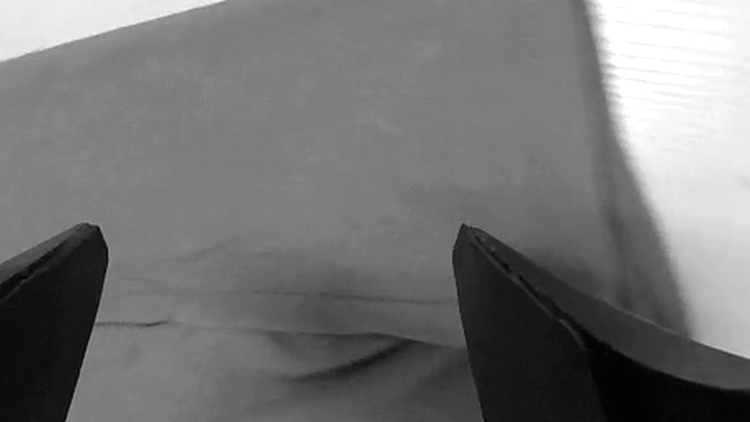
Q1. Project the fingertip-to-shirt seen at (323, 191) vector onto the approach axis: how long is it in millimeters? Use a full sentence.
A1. The gripper's remaining advance to be level with the shirt seen at (323, 191) is 67 millimeters.

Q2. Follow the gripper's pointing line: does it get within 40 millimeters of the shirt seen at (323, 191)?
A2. no

